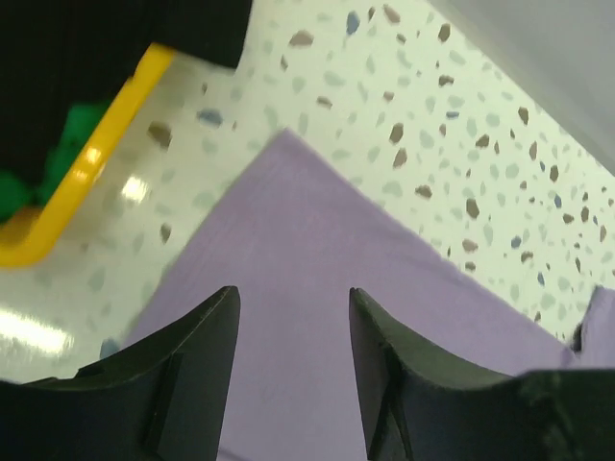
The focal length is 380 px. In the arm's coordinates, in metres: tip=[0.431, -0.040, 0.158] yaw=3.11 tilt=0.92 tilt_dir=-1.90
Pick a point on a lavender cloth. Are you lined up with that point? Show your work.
Lavender cloth: at (293, 237)
Where the gripper would land if it went straight down: (231, 269)
Error right in the image ≈ 0.050 m
Error up in the image ≈ 0.025 m
Image right, in the arm's axes = (cos(yaw), sin(yaw)) = (cos(3.11), sin(3.11)) = (-1.000, 0.032)
Image up, in the arm's axes = (-sin(yaw), cos(yaw)) = (-0.032, -1.000)
Move = error right * image right + error up * image up = 0.050 * (-1.000, 0.032) + 0.025 * (-0.032, -1.000) = (-0.051, -0.023) m
Target = tip + move = (0.431, -0.040) + (-0.051, -0.023) = (0.380, -0.063) m
Length of the move = sqrt((-0.051)^2 + (-0.023)^2) = 0.056 m
Lined up (within 0.02 m)? 0.056 >= 0.02, so no
